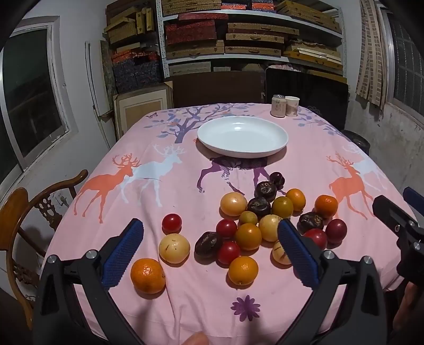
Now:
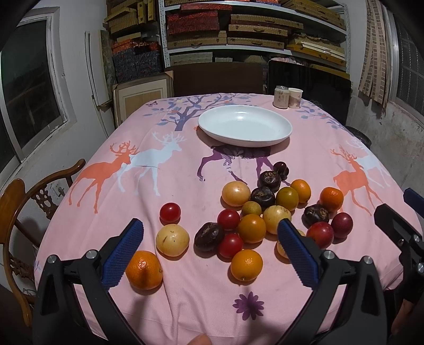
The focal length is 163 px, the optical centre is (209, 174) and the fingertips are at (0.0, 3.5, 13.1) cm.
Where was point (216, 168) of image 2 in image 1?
[215, 179]
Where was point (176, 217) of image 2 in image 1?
[178, 227]
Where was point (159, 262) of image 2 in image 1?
[162, 268]
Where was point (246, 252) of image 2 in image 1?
[243, 259]
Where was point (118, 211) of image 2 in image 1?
[122, 221]
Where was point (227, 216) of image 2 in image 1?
[225, 225]
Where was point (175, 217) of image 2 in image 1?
[176, 227]
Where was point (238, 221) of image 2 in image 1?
[235, 229]
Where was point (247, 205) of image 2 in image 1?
[243, 215]
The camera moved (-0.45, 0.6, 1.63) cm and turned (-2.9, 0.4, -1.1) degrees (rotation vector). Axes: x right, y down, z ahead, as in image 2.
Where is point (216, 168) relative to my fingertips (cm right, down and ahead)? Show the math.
In image 1: (215, 179)
Lens distortion: small
Without the rotation = (215, 179) rotated by (2.9, -0.4, 1.1) degrees = (214, 171)
Shift in y = 171 - 168 = 3 px, too small to triangulate
Estimated depth ~ 32.0 cm
Right of the camera ~ 1.5 cm
Down from the camera ~ -1.3 cm
From the fingertips = (right, down, depth) - fingertips = (1.5, -1.3, 32.0) - (0.0, 3.5, 13.1) = (1.5, -4.8, 18.9) cm
Would closing now pinch that exact spot? no
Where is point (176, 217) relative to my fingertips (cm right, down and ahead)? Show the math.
In image 1: (178, 227)
Lens distortion: small
Without the rotation = (178, 227) rotated by (2.9, -0.4, 1.1) degrees = (176, 217)
Shift in x = 176 - 176 = 0 px, too small to triangulate
Estimated depth ~ 22.4 cm
Right of the camera ~ -4.6 cm
Down from the camera ~ 6.1 cm
From the fingertips = (right, down, depth) - fingertips = (-4.6, 6.1, 22.4) - (0.0, 3.5, 13.1) = (-4.6, 2.6, 9.3) cm
Would closing now pinch that exact spot? no
